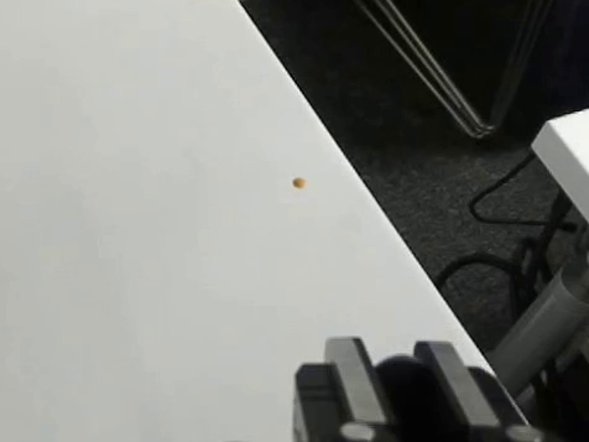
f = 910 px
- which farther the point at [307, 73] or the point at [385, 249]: The point at [307, 73].
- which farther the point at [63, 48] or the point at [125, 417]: The point at [63, 48].
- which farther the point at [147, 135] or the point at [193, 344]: The point at [147, 135].
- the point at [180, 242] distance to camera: 11.3 in.
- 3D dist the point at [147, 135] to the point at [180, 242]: 1.8 in.
